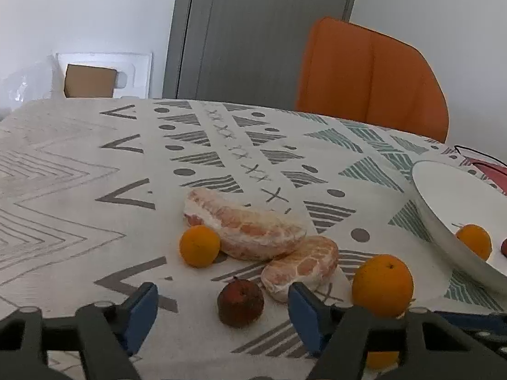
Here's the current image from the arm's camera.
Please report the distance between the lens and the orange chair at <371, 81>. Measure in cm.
Along the camera's viewing axis, the orange chair at <371, 81> is 74 cm out.
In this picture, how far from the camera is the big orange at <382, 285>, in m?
Measured from the camera, the big orange at <382, 285> is 0.18 m away.
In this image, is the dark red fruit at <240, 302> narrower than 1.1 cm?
no
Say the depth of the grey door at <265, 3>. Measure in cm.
In camera coordinates, the grey door at <265, 3> has a depth of 138 cm.
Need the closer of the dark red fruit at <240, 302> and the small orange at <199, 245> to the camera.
The nearer to the camera, of the dark red fruit at <240, 302> and the small orange at <199, 245>, is the dark red fruit.
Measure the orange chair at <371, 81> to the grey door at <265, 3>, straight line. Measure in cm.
The vector from the orange chair at <371, 81> to the grey door at <265, 3> has a length of 92 cm.
